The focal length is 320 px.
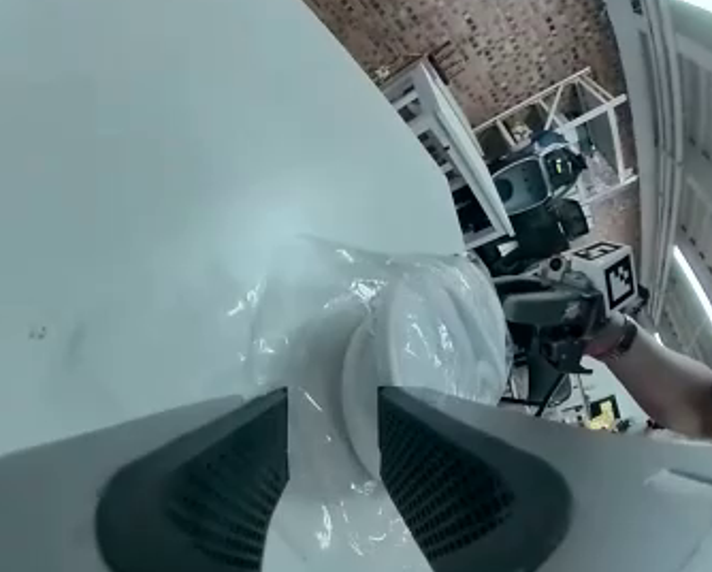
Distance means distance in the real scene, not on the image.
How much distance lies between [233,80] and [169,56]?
0.045m

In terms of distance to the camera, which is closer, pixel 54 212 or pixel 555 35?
pixel 54 212

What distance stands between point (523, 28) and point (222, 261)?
3227 mm

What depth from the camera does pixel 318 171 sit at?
0.218 m

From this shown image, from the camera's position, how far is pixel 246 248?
0.145 meters

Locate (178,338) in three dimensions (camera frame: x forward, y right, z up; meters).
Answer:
(0.105, -0.063, -0.020)

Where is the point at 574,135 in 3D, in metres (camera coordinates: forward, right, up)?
(2.283, 1.910, 1.222)

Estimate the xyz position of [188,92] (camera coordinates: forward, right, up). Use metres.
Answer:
(0.132, -0.086, 0.097)

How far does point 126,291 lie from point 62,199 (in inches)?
1.48

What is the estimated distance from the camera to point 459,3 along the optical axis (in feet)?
6.314

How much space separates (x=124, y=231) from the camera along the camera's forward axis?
0.316 feet

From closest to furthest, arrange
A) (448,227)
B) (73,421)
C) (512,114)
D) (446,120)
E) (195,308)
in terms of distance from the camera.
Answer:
1. (73,421)
2. (195,308)
3. (448,227)
4. (446,120)
5. (512,114)

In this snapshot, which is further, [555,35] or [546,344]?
[555,35]

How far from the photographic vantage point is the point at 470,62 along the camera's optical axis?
2333 mm

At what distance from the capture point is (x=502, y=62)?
2.306 metres

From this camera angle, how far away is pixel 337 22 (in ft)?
6.916

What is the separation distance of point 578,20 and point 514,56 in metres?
0.688

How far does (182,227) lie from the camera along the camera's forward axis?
0.118 metres

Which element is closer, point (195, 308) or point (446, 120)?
point (195, 308)

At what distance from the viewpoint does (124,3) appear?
0.103 metres

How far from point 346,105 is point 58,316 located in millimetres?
322

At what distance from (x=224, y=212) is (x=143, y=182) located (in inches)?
1.58

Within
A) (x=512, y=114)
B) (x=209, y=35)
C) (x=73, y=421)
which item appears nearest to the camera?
(x=73, y=421)
